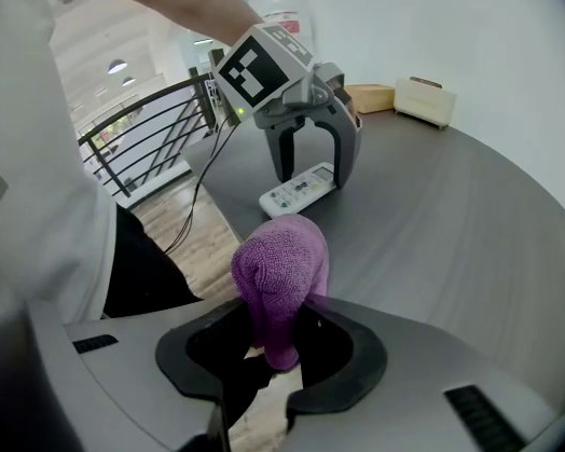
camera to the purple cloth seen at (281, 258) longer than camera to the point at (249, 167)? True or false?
false
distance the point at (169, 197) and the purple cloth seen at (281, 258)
1.973 m
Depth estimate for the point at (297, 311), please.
0.090 m, roughly.
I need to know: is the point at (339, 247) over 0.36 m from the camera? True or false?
false
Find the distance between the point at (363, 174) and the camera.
Roughly 0.252 m.
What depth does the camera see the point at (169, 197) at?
1.562 m, roughly.
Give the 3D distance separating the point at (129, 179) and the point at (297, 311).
Straight line: 2.630 m.
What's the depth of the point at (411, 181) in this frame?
Roughly 0.230 m from the viewpoint.
